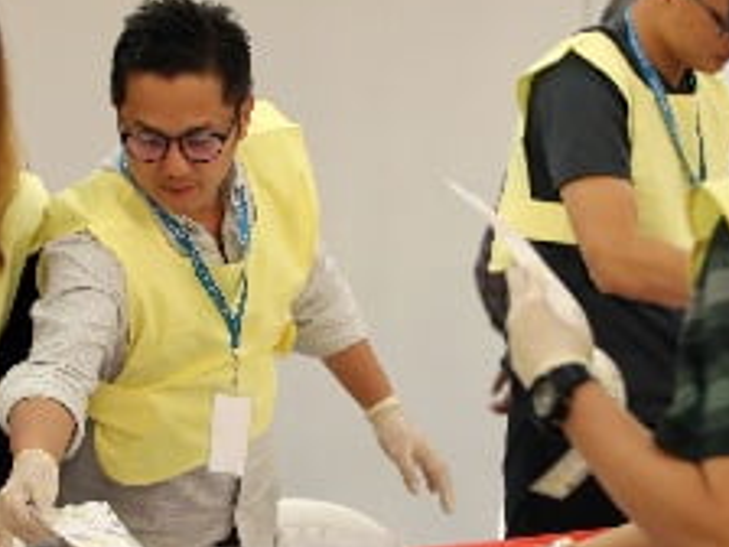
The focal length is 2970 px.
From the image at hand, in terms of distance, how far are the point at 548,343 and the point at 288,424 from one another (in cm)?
465

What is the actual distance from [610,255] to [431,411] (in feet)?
11.6

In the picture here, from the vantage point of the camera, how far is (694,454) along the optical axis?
2.14 metres

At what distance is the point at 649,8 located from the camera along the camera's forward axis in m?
3.82

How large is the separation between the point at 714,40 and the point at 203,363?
804mm

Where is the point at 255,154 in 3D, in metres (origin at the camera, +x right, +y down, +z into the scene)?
(-0.13, -0.15, 3.65)

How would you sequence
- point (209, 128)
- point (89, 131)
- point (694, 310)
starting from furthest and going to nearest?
point (89, 131)
point (209, 128)
point (694, 310)

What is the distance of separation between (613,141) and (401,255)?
11.1 ft

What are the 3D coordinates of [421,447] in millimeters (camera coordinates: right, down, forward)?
(73, 223, 3806)

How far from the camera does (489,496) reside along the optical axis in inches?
285

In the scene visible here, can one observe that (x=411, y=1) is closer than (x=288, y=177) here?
No

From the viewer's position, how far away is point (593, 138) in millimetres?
3724

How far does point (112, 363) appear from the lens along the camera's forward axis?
3.46m

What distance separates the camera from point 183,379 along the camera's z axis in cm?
350

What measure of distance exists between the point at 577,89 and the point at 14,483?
3.24ft

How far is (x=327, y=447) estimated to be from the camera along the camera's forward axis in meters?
6.99

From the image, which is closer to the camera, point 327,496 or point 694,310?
point 694,310

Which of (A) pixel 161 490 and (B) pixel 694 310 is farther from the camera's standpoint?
(A) pixel 161 490

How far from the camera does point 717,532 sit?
2.09m

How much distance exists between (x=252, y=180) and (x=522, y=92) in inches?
16.4

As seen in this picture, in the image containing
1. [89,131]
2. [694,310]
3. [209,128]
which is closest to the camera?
[694,310]

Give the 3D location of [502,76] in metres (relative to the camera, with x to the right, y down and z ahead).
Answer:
(0.33, -0.47, 7.20)

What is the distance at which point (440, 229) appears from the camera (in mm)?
7146
